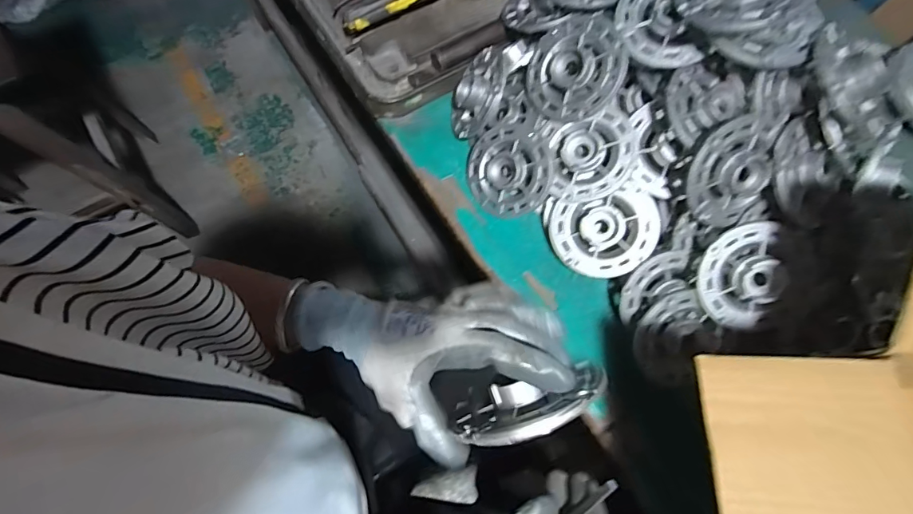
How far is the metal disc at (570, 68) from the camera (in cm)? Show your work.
Edges: (576, 14), (576, 121)
True size ≈ 11.9 cm
Size in pixels = 121 - 14 = 107 px
Focal length ≈ 470 px
Depth = focal length × true size / size in pixels = 470 × 11.9 / 107 = 52.3 cm
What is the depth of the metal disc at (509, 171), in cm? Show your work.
Edges: (510, 124), (509, 218)
True size ≈ 11.2 cm
Size in pixels = √((510 - 509)² + (218 - 124)²) = 94 px
Depth = focal length × true size / size in pixels = 470 × 11.2 / 94 = 56.0 cm
